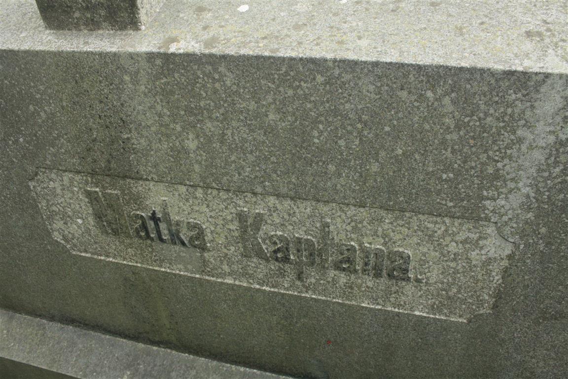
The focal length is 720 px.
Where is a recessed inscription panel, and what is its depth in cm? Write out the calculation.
Position in the image: (279, 244)
Edge pixels: (40, 206), (500, 278)
Size in the image = √((500 - 40)² + (278 - 206)²) = 466 px
Actual size ≈ 48.0 cm
Depth = focal length × actual size / size in the image = 720 × 48.0 / 466 = 74.2 cm
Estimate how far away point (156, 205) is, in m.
0.762
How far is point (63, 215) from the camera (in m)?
0.817
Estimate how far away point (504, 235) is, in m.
0.659
